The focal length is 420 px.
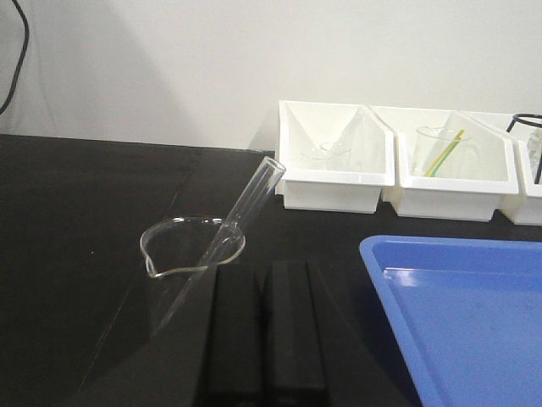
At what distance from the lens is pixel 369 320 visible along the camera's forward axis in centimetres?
38.3

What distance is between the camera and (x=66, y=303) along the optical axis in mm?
387

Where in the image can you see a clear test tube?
(250, 203)

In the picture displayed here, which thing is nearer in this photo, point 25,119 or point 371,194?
point 371,194

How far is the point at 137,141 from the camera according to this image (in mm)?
834

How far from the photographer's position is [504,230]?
55.8 centimetres

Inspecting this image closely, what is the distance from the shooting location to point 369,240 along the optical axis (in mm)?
457

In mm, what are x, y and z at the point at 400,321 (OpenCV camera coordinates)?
(114, 107, 334)

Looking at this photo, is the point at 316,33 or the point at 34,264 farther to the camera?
the point at 316,33

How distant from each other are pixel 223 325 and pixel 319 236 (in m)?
0.439

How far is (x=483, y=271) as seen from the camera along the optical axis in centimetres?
45.6

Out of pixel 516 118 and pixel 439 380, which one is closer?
pixel 439 380

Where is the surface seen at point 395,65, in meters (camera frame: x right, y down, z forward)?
(0.251, -0.220, 0.760)

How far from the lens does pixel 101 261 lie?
0.449 meters

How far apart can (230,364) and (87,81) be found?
815mm

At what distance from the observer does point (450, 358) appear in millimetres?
344

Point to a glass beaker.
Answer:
(182, 254)

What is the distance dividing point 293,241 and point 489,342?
8.81 inches

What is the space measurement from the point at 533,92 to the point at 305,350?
87.4 cm
